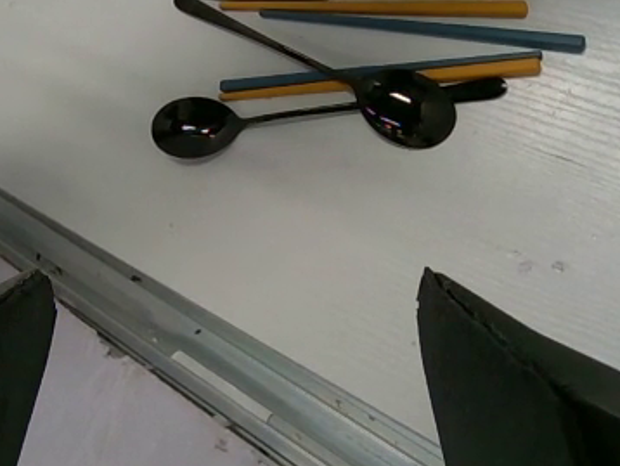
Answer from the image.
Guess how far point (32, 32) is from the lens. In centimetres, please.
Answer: 50.0
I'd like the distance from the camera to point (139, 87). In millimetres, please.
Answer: 451
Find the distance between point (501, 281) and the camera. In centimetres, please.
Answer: 34.5
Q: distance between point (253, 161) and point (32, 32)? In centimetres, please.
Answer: 22.9
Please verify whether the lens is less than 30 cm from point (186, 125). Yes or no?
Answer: No.
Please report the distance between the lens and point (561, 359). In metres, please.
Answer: 0.097
